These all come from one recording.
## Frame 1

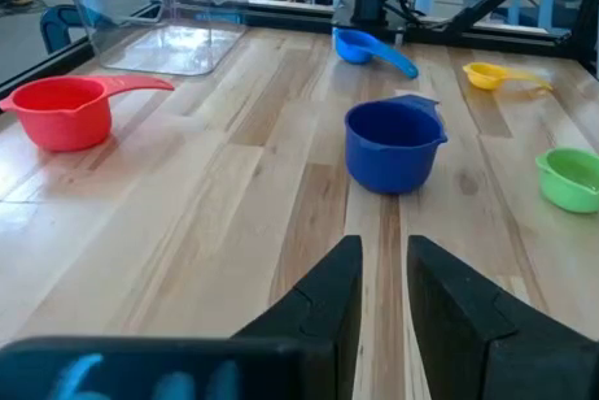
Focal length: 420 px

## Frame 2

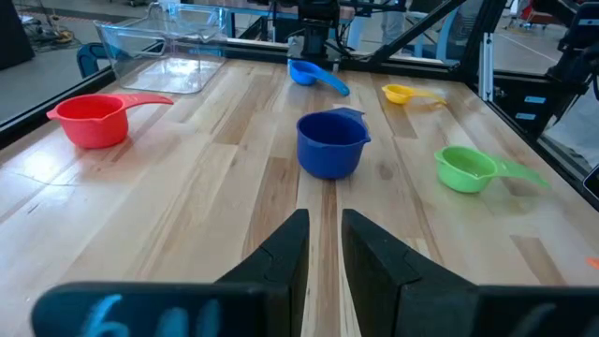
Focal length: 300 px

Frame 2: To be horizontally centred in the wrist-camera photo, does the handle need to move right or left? right
